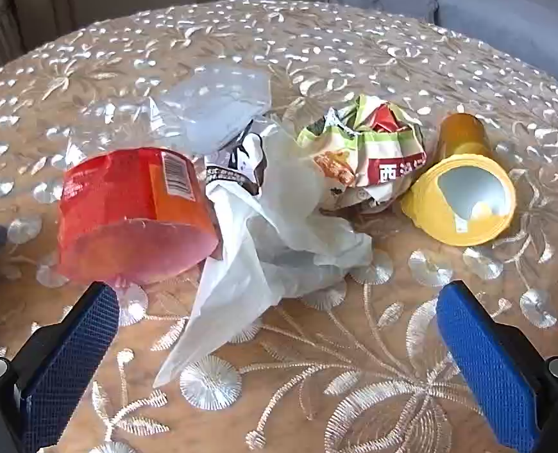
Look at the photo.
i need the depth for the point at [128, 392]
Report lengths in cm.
About 14.5 centimeters.

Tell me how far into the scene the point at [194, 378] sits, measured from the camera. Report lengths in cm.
The camera is 15.2 centimeters from the point at [194, 378].

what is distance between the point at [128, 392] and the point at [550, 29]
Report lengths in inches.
It comes to 46.4 inches.

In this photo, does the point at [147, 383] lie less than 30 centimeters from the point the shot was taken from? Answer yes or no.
yes

